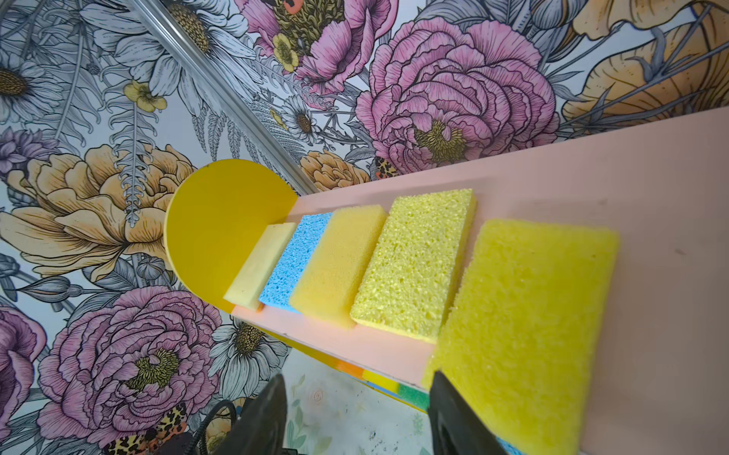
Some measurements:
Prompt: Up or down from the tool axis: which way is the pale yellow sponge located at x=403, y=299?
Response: down

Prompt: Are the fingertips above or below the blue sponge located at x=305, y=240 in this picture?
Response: below

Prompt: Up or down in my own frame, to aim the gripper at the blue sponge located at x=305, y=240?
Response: down

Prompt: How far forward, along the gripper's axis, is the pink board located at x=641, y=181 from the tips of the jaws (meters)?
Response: ~0.094 meters

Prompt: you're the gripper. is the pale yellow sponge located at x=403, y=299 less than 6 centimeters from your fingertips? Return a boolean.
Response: false

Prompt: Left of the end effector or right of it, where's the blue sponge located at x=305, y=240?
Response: left

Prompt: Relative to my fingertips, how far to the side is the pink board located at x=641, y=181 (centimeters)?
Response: 17.8 centimeters to the right

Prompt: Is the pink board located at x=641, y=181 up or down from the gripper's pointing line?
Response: up

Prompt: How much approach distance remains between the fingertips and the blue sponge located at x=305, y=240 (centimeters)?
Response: ~21.9 centimeters

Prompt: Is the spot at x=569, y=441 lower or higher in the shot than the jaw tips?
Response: lower

